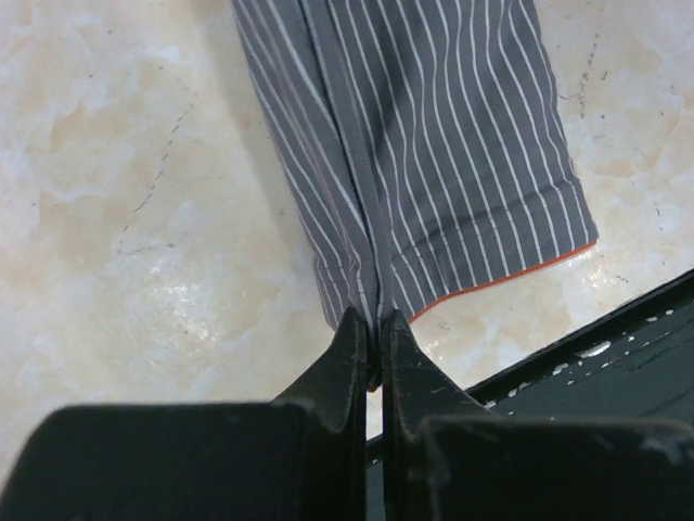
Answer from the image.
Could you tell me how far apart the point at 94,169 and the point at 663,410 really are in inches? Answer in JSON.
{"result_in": 10.6}
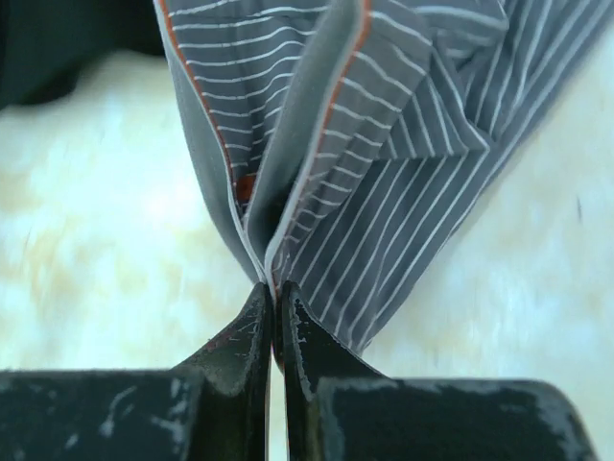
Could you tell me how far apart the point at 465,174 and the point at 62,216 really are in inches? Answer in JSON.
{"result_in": 8.0}
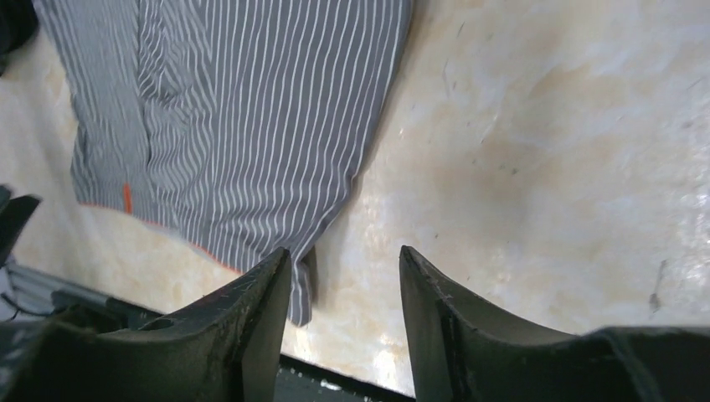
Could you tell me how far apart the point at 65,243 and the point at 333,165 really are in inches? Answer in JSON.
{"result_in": 17.5}
